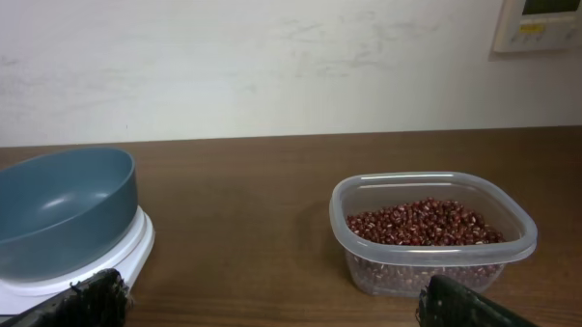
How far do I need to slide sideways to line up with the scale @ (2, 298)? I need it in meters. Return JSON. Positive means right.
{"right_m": -0.251}
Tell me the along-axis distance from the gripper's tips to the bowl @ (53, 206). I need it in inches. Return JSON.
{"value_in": 9.5}
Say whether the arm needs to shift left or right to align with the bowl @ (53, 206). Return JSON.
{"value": "left"}
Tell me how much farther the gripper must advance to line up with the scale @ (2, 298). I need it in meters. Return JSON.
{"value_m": 0.136}
